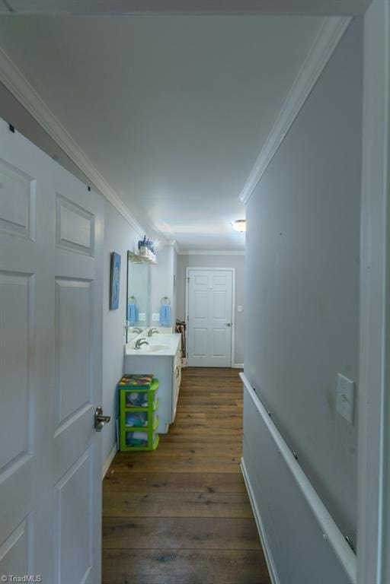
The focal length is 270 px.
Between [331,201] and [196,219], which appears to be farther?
[196,219]

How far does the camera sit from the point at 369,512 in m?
0.50

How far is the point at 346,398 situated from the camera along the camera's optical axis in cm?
75

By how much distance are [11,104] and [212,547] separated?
2.47 metres

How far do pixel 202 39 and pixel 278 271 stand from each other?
3.15 ft

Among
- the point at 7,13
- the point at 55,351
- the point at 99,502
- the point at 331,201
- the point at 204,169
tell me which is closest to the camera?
the point at 7,13

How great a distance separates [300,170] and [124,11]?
30.9 inches

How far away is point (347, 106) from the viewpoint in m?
0.76

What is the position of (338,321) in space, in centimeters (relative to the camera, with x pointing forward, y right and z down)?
(80, 42, 9)

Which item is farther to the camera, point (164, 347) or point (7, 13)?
point (164, 347)

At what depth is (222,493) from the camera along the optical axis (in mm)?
2037

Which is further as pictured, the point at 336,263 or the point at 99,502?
the point at 99,502

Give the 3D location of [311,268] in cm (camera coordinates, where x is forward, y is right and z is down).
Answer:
(99, 42, -8)

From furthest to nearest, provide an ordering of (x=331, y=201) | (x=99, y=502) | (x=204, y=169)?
(x=204, y=169) → (x=99, y=502) → (x=331, y=201)

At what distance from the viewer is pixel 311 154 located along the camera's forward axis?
999mm

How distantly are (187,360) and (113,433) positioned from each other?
2.93 m

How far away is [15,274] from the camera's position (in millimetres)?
816

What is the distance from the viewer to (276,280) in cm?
141

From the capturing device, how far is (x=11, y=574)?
0.79 metres

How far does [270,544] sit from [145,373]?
1.79 metres

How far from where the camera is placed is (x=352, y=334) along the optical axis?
730mm

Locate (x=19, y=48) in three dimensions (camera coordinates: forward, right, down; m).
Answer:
(0.93, -0.60, -0.84)

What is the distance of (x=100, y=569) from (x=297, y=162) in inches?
82.7
